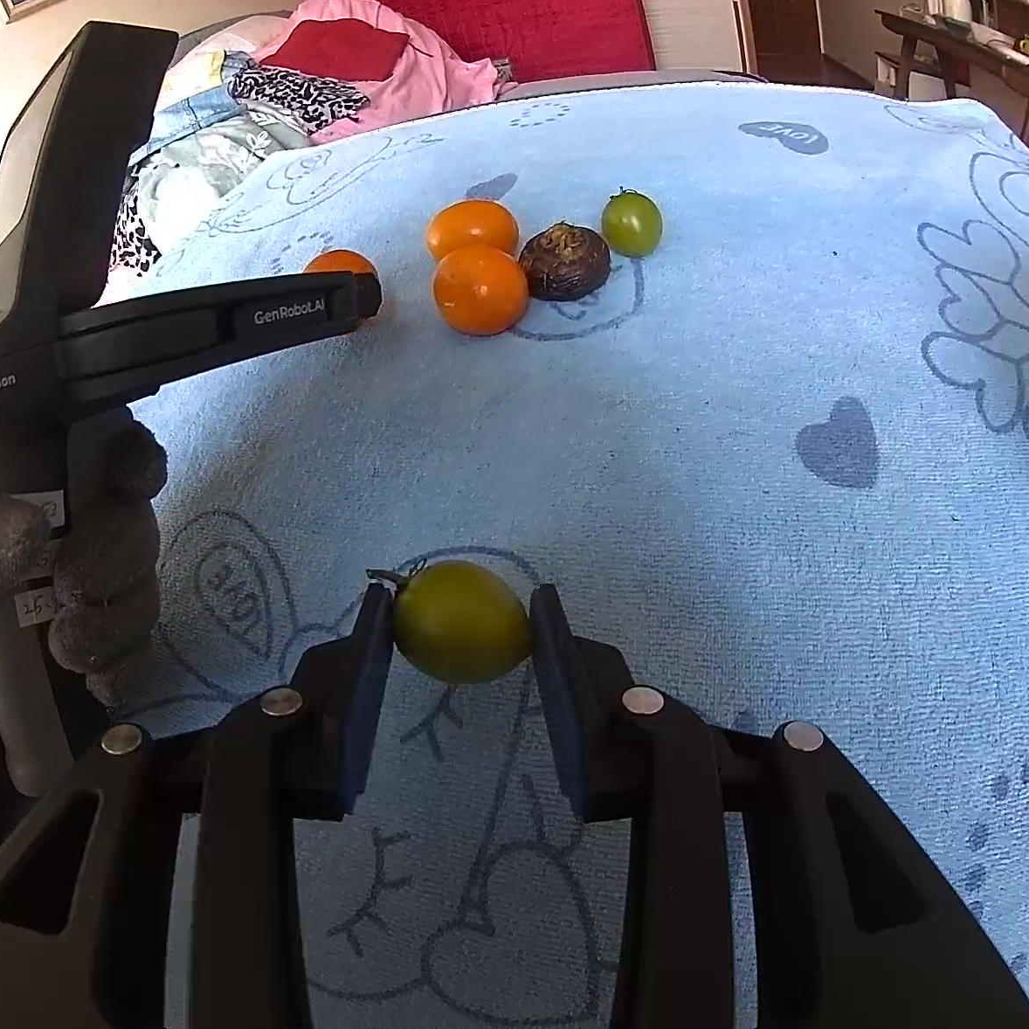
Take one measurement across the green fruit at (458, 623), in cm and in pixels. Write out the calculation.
Actual size ≈ 2.9 cm
Edges: (436, 563), (481, 682)
Size in the image = √((481 - 436)² + (682 - 563)²) = 127 px
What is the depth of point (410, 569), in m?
0.165
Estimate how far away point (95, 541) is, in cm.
12.3
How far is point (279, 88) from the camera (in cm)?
107.2
